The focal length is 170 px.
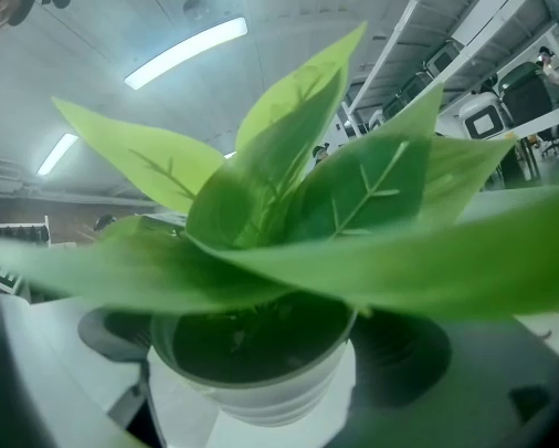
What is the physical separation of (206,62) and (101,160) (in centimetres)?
261.2

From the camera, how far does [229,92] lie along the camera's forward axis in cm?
185.5

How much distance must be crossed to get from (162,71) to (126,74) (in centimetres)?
60.5

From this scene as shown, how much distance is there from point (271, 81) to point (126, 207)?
15.865ft

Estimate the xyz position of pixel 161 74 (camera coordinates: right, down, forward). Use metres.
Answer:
(-1.237, -1.632, 1.103)

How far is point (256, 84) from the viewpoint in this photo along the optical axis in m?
1.90

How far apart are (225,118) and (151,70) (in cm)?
175.7

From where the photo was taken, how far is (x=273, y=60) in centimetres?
154.4

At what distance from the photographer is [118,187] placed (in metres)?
2.95

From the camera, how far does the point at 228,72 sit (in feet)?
4.92

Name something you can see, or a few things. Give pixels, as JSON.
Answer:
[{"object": "pot", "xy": [253, 396]}]

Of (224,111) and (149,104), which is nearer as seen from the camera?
(149,104)

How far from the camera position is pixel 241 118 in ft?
8.55

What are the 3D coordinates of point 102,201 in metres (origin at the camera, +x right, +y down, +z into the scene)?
(-4.498, -0.437, 2.806)

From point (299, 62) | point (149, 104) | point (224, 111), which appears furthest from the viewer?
point (224, 111)

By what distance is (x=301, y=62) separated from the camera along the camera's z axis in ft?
5.58

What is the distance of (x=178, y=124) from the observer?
2062 millimetres

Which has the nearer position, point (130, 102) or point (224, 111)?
point (130, 102)
